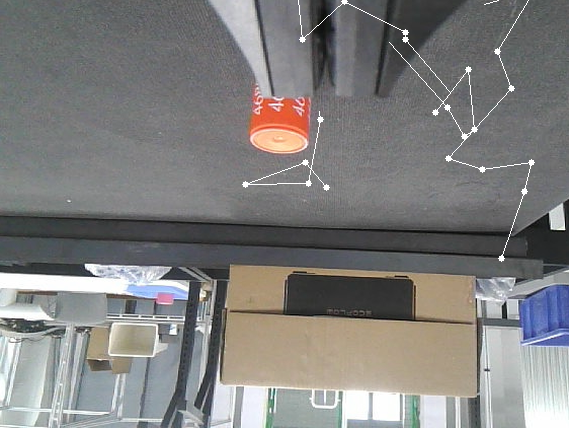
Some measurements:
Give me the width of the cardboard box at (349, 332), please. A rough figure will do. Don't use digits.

Twenty centimetres

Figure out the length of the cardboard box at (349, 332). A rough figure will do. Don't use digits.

Forty-four centimetres

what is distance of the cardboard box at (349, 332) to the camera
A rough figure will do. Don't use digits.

Eighty-seven centimetres

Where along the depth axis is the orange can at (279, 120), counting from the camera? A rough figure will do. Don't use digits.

Thirty-seven centimetres

